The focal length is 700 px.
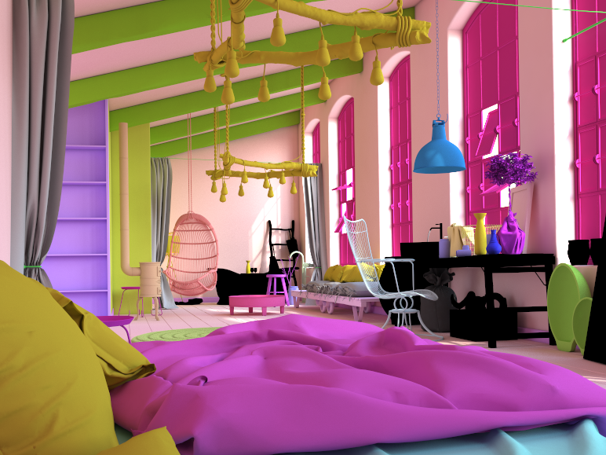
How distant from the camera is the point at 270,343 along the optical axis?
2.73 metres

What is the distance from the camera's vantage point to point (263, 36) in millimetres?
8714

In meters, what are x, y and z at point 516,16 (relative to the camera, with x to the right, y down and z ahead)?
(2.20, -2.17, 7.43)

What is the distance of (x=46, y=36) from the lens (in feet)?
15.0

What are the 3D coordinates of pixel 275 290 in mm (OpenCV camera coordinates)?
(-500, 1158, 12774)

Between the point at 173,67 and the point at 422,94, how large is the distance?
3.18 meters

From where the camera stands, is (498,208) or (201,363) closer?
(201,363)

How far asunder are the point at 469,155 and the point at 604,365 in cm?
384

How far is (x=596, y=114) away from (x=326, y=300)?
523 cm

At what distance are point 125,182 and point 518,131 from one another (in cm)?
535

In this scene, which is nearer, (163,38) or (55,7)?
(55,7)

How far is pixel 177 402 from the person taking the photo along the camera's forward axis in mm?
1737

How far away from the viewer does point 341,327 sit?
11.1ft

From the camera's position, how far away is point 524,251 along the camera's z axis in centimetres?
657

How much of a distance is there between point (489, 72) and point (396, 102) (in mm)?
2680

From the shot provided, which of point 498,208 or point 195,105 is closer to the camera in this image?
point 498,208

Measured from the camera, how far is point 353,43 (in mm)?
4958

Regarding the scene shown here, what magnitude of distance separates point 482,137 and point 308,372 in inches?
252

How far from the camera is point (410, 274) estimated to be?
8398 mm

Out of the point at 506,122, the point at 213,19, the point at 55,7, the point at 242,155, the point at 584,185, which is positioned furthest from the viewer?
the point at 242,155

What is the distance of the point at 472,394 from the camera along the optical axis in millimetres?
2048

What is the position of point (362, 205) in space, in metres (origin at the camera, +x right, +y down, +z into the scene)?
(0.95, -0.35, 11.34)

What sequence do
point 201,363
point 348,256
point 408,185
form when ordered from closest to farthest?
point 201,363 < point 408,185 < point 348,256
